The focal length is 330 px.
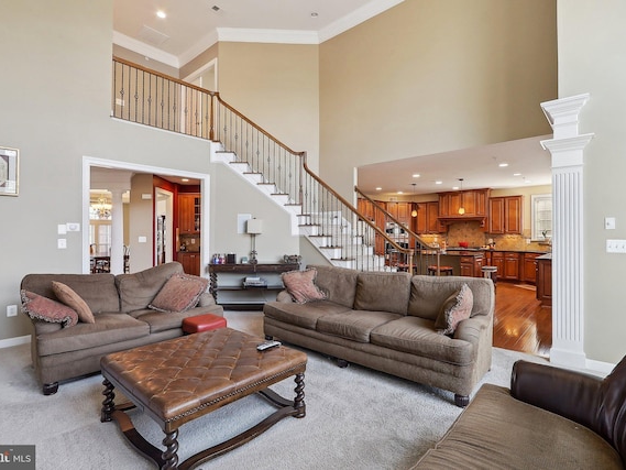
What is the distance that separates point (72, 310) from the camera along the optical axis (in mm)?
2981

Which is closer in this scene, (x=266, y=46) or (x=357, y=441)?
(x=357, y=441)

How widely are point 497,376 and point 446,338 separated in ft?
2.95

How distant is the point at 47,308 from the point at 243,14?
6231mm

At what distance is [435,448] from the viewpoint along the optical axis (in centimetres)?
139

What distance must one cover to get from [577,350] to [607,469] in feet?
8.21

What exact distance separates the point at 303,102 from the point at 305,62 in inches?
34.4

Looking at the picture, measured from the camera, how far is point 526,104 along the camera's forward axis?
4.50m

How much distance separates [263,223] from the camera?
5.98m

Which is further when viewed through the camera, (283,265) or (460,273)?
(460,273)

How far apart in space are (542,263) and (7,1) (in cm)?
885

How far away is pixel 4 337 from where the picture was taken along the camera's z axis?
388 cm

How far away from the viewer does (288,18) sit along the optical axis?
6558mm

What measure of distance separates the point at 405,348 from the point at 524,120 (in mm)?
3732

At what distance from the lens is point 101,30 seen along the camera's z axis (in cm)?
457

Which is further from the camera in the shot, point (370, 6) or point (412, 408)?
point (370, 6)

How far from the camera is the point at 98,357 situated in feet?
9.64

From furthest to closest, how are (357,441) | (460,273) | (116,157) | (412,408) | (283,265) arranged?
(460,273) > (283,265) > (116,157) > (412,408) > (357,441)

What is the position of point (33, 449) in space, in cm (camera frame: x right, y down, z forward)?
(-171, 131, 200)

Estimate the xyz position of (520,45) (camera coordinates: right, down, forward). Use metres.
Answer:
(2.86, -2.60, 4.54)

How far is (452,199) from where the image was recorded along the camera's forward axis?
33.6ft

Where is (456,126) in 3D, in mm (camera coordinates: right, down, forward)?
(2213, -1684, 5106)

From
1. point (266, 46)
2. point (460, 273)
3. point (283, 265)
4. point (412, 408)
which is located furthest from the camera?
point (460, 273)
